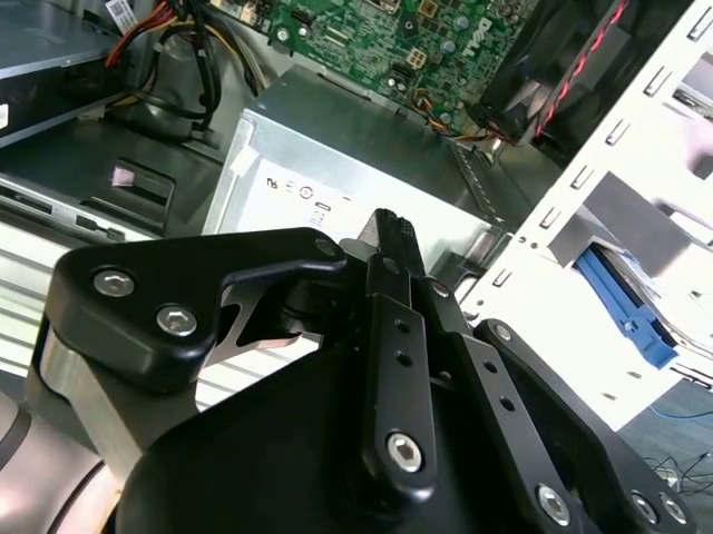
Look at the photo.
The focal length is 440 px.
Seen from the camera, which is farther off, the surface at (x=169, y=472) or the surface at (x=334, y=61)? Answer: the surface at (x=334, y=61)
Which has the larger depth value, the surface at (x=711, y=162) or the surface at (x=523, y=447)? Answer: the surface at (x=711, y=162)
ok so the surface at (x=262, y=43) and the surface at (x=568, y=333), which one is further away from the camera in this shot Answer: the surface at (x=568, y=333)
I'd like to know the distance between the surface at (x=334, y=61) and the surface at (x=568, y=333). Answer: approx. 35.5 centimeters
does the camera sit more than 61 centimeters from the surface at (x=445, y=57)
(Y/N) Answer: N
